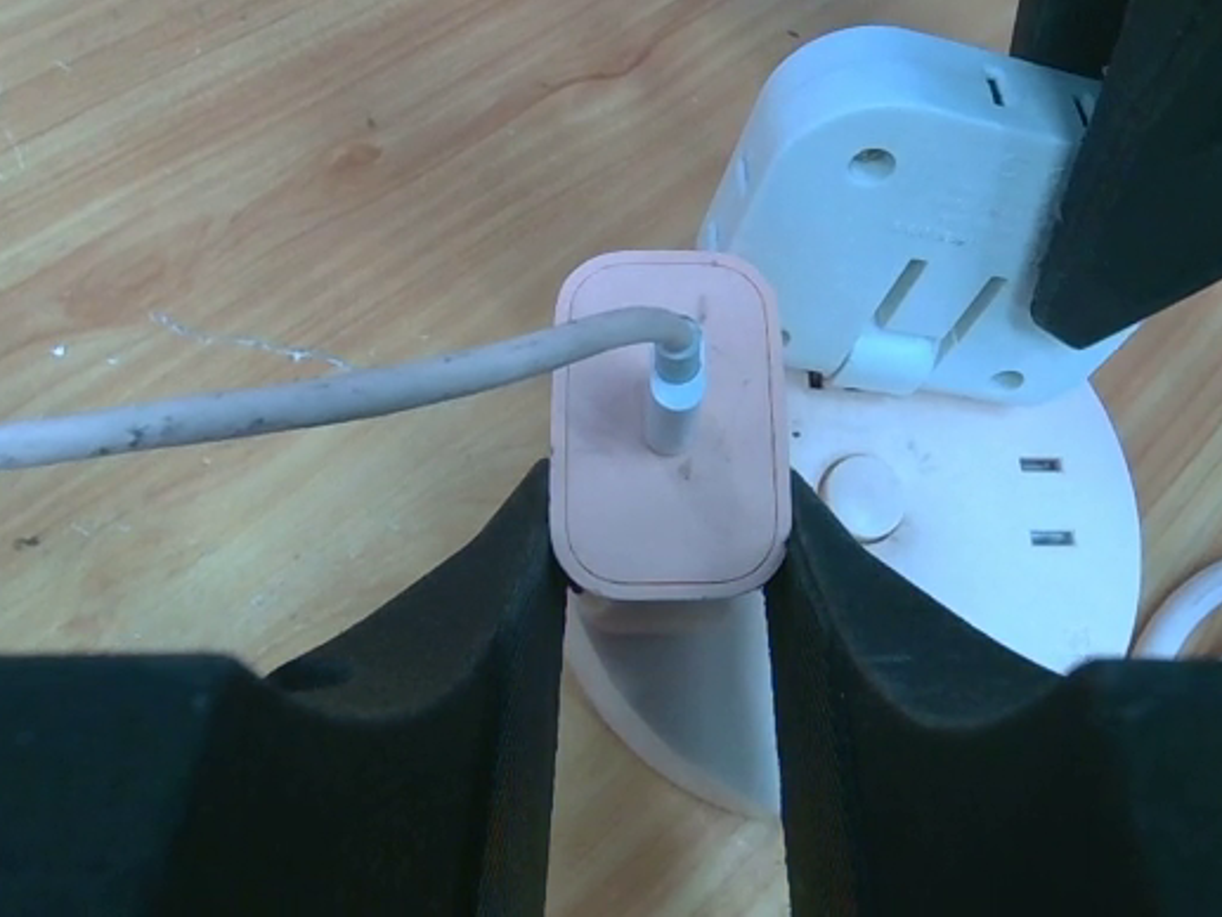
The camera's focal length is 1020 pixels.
Which one, the white adapter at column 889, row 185 or the plug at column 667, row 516, is not the leftmost of the two?
=> the white adapter
If a pointer landed on the plug when it was meant for the white adapter, which direction would correct it, right or left?
=> right
If objects were handed over in order from the top of the image to the bottom, which of the white adapter or the plug would be handed over last?
=> the plug
